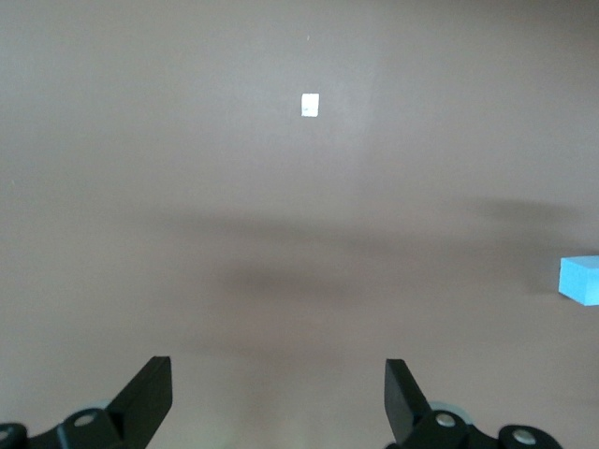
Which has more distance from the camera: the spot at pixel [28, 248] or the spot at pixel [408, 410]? spot at pixel [28, 248]
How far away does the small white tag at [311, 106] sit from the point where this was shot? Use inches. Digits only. 21.1
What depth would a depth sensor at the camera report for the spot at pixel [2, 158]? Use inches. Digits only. 21.8
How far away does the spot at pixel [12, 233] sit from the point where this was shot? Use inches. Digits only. 22.8
